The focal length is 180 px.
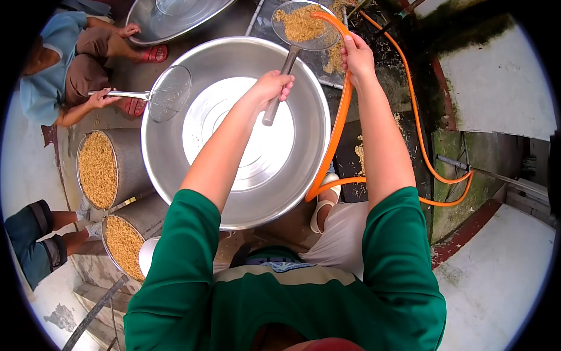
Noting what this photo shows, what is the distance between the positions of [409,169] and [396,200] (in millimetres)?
59

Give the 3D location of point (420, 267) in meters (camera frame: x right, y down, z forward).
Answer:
(0.177, 0.115, 0.158)

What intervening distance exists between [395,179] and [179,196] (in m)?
0.330

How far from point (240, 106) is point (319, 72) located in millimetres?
549

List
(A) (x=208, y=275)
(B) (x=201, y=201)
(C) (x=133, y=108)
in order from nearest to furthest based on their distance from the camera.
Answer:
(A) (x=208, y=275) → (B) (x=201, y=201) → (C) (x=133, y=108)

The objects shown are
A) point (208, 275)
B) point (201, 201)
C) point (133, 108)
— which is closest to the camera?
point (208, 275)

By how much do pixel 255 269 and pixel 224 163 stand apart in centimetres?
17.0

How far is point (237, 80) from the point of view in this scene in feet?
2.216

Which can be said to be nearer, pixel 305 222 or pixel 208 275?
pixel 208 275

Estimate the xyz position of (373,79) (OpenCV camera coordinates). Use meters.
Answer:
(0.164, -0.168, 0.260)

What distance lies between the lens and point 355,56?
10.38 inches

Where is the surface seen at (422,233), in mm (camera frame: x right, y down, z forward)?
(206, 84, 197)

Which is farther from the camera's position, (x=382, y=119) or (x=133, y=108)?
(x=133, y=108)

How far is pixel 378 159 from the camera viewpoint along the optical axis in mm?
267

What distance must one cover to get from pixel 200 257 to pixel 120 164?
47.3 cm

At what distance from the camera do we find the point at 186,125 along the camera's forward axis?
2.267 feet

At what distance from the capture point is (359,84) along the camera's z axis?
0.925 ft

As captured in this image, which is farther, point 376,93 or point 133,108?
point 133,108

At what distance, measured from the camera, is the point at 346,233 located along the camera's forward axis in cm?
31.5

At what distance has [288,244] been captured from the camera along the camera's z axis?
0.792 m

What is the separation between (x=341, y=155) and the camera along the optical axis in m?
0.706

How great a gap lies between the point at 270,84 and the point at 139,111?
2.424 feet

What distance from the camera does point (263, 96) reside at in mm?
318
